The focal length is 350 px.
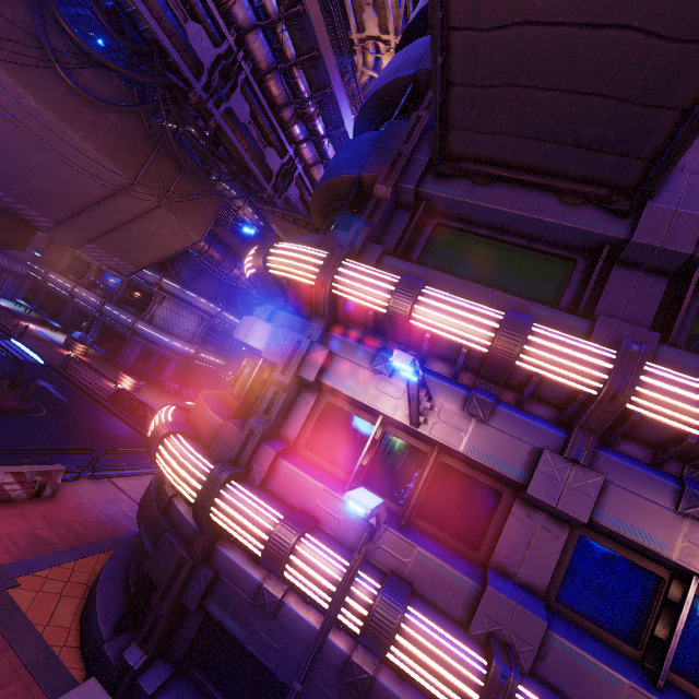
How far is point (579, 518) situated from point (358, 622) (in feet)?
11.7

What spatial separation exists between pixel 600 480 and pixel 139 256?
20.9m

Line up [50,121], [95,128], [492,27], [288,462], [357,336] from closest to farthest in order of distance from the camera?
[492,27], [288,462], [357,336], [50,121], [95,128]

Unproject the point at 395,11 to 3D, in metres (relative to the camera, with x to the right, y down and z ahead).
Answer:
(2.25, -16.35, 16.91)

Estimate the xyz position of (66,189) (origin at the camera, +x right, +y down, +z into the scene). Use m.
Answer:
(-11.40, -6.44, 14.06)

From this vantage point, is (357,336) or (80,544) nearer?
(357,336)

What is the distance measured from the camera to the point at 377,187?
766 centimetres

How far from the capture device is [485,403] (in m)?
6.02

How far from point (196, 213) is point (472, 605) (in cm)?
1907

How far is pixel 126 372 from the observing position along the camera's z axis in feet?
91.5

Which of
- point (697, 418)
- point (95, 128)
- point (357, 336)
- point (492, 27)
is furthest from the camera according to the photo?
point (95, 128)

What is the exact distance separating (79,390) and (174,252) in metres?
11.2

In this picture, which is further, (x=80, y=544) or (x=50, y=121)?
(x=50, y=121)

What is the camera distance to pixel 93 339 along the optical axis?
33781 mm

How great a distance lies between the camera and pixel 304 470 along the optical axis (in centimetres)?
676

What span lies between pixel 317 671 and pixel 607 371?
6545 mm

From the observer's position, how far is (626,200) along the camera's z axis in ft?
20.3

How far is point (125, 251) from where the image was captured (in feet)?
58.4

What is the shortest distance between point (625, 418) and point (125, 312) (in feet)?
122

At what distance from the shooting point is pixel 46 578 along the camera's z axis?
326 inches

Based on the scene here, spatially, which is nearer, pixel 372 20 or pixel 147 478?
pixel 147 478

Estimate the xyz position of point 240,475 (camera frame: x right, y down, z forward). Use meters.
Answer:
(-2.04, 2.37, 6.56)

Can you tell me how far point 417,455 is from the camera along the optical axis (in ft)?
22.5
